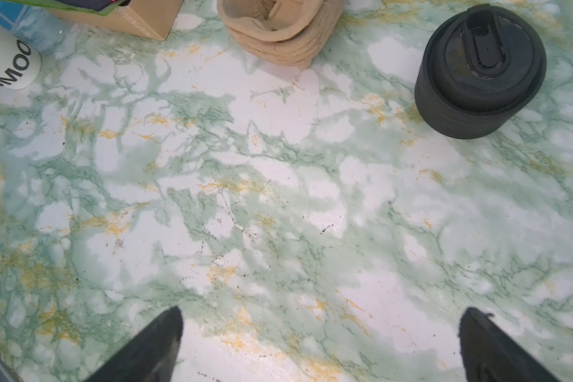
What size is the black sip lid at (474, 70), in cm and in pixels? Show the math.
Actual size ≈ 8.7 cm
Edges: (435, 31), (516, 112)
Size in pixels = √((516 − 435)² + (112 − 31)²) = 115 px
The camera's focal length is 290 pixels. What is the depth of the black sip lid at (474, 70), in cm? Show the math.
Depth = focal length × actual size / size in pixels = 290 × 8.7 / 115 = 21.9 cm
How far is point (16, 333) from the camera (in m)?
0.31
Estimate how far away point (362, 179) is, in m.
0.28
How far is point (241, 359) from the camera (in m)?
0.26
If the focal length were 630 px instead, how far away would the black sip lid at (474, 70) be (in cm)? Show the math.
Depth = focal length × actual size / size in pixels = 630 × 8.7 / 115 = 47.7 cm
